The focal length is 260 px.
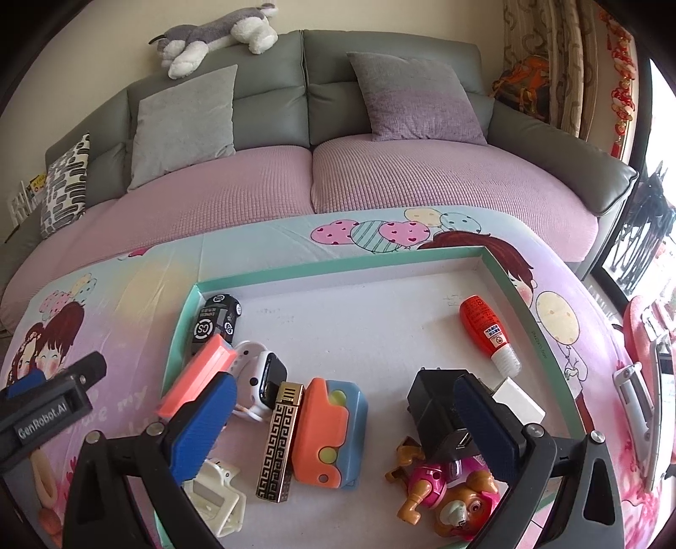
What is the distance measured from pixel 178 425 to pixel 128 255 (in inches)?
16.80

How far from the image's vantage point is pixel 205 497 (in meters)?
0.106

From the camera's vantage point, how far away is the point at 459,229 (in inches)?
11.93

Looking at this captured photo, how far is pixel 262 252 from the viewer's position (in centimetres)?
29.3

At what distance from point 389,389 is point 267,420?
0.087 metres

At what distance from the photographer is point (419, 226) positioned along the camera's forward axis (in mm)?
313

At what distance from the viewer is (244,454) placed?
146 millimetres

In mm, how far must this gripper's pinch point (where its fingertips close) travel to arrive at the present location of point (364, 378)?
59

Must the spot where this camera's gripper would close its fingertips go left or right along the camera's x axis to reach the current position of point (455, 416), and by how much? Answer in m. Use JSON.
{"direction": "right", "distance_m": 0.055}

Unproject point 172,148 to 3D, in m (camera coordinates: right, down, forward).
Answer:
(-0.524, -0.463, 0.573)

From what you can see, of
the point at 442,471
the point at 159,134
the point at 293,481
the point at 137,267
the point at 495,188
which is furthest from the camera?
the point at 159,134

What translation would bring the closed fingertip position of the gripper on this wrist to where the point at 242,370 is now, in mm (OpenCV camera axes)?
(-67, 11, 30)

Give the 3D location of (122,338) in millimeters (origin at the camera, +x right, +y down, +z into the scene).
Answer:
(-249, 45, 213)

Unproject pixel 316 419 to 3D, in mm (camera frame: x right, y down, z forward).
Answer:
(-16, 73, 144)

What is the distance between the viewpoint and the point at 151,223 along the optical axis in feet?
1.337

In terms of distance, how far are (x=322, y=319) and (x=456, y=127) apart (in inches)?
31.13

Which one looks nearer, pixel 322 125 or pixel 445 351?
pixel 445 351

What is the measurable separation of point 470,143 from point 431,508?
35.88 inches

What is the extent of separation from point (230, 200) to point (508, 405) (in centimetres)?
49.9

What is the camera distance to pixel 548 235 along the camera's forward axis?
44.5 cm

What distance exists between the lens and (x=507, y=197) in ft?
1.378

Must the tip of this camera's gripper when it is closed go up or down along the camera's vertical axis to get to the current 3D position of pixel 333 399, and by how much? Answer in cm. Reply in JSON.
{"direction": "down", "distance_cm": 2.6}

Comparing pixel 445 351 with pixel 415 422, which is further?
pixel 445 351

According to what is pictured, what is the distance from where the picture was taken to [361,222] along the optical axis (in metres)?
0.326

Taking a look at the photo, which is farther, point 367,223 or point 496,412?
point 367,223

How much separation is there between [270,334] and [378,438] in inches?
4.73

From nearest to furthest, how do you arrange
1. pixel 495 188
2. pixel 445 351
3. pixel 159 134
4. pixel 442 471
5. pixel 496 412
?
pixel 496 412 < pixel 442 471 < pixel 445 351 < pixel 495 188 < pixel 159 134
